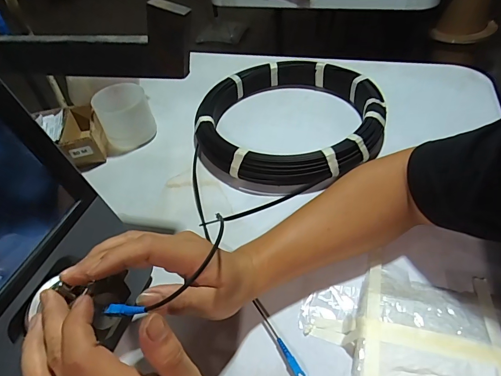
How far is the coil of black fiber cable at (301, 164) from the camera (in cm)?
56.4
